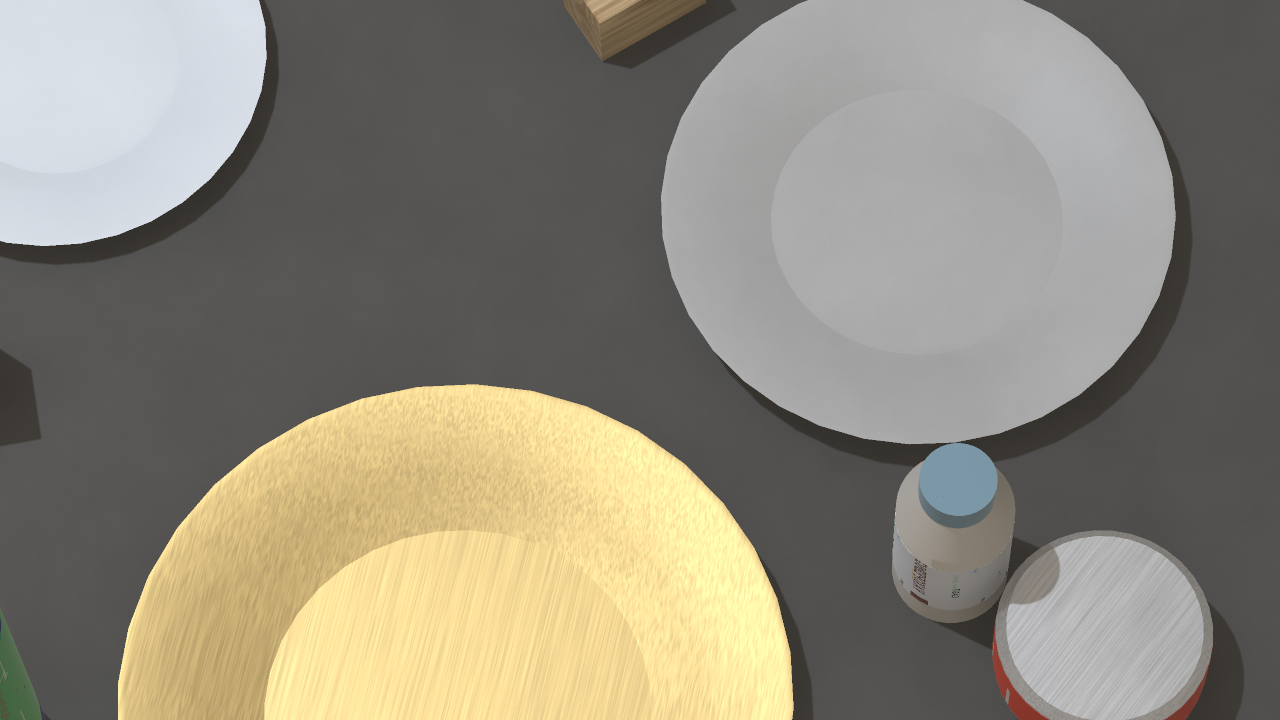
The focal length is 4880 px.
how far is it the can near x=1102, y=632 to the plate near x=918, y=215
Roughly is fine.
21 centimetres
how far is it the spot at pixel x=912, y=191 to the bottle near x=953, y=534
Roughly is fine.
20 centimetres
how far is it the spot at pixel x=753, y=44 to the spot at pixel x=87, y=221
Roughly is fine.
28 centimetres
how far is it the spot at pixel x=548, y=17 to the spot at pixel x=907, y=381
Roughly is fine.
23 centimetres
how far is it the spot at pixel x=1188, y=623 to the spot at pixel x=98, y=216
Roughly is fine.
48 centimetres
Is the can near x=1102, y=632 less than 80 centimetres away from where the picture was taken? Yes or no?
no
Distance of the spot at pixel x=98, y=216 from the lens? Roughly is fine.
201 centimetres
